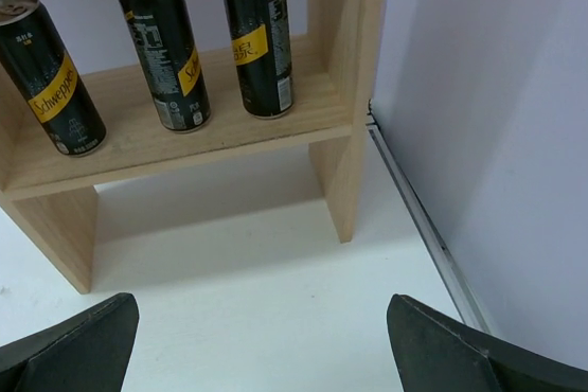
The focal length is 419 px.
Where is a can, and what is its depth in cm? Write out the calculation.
Location: (167, 58)
Edge pixels: (140, 64), (196, 49)
Span in the image = √((196 − 140)² + (64 − 49)²) = 58 px
Physical span ≈ 5.4 cm
Distance from the camera = focal length × physical span ÷ span in the image = 419 × 5.4 ÷ 58 = 39.0 cm
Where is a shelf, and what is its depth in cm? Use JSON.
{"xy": [127, 148], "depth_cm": 44.1}
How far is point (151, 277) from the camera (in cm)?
59.5
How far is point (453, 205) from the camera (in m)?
0.56
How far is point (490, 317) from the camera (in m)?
0.51
